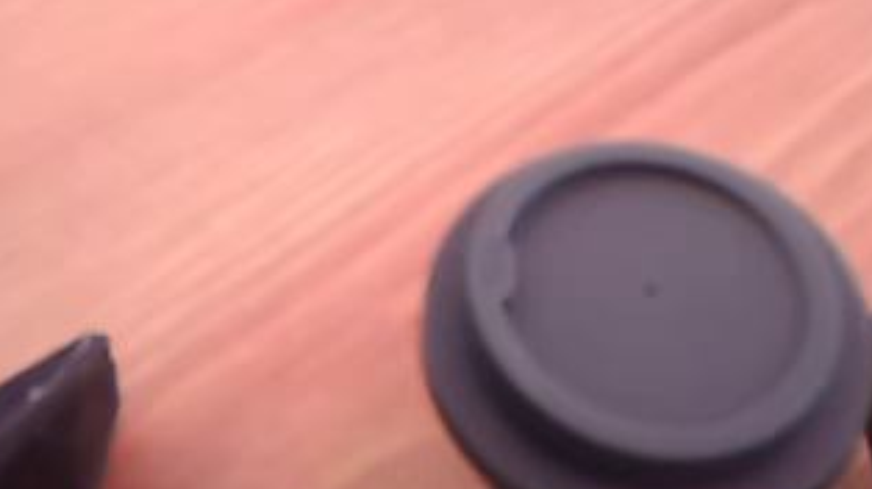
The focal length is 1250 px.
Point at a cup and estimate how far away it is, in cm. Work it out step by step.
Pixel: (651, 351)
Opposite edges: (476, 463), (818, 230)
Span in the image = sqrt((818 - 476)^2 + (463 - 230)^2) = 414 px
Actual span ≈ 3.4 cm
Distance = focal length * actual span / span in the image = 1250 * 3.4 / 414 = 10.3 cm
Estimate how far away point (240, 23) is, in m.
0.176
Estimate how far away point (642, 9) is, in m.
0.176
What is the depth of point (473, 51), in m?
0.172
